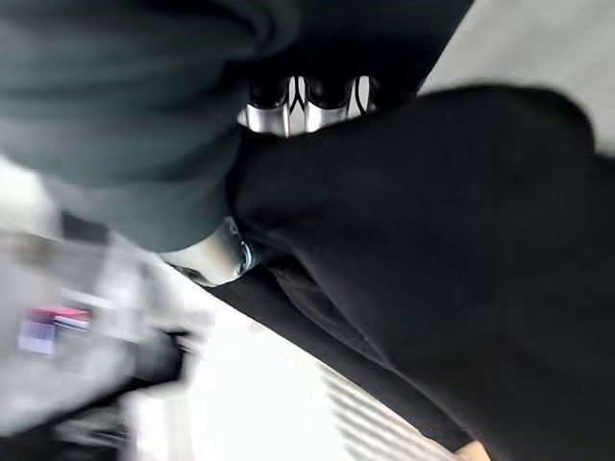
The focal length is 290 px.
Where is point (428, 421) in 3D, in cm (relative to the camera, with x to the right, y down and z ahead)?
(5.7, 8.0, 12.9)

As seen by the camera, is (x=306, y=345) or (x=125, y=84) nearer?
(x=125, y=84)

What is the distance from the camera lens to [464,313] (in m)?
0.065

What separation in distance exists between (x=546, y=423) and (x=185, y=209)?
0.299 ft

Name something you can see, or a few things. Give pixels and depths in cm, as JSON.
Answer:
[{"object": "black cloth", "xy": [433, 251], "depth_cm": 6.6}]

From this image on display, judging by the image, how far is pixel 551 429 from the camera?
6.1 cm

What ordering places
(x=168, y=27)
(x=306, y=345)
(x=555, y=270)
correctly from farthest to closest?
(x=306, y=345) > (x=555, y=270) > (x=168, y=27)

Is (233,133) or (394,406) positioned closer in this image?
(233,133)

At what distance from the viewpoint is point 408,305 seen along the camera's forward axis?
2.65 inches

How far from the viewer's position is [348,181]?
6.7 centimetres

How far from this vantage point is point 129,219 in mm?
65

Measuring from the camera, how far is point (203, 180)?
0.062m

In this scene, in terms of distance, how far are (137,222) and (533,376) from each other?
9.4 centimetres

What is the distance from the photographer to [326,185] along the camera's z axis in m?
0.068

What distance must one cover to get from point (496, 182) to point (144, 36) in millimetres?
69

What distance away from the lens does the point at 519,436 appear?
0.064 metres

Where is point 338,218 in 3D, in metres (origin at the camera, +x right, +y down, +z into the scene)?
(0.009, -0.006, 0.069)

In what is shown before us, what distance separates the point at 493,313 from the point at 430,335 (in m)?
0.014
